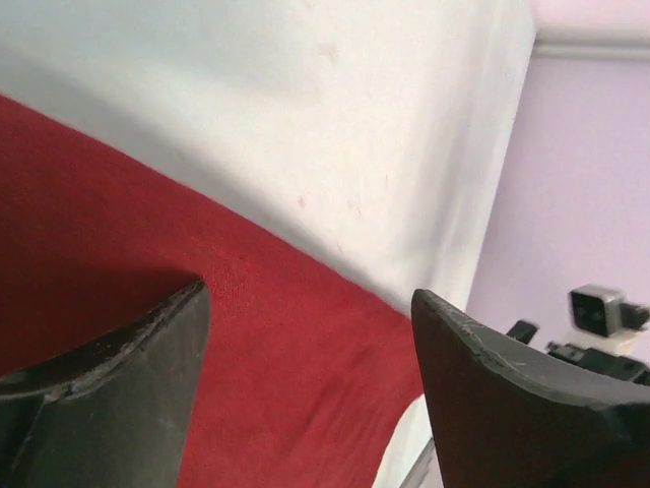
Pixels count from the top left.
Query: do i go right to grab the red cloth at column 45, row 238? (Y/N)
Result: N
